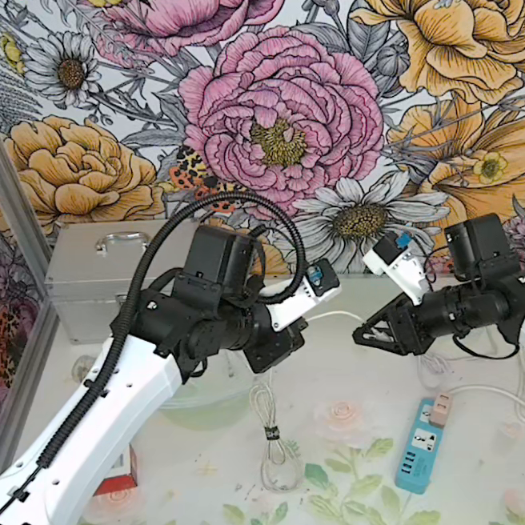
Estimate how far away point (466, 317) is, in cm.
71.4
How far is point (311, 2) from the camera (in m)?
0.872
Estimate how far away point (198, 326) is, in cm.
54.6
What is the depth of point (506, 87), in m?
0.965
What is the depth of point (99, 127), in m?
1.015
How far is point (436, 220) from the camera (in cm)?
117.1
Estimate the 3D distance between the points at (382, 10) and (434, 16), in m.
0.079
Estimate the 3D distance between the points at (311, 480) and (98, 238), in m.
0.561
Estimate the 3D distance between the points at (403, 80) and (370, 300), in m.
0.405
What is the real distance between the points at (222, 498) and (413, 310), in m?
0.434
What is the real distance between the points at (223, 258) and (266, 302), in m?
0.106
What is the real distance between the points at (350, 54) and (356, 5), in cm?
7.2
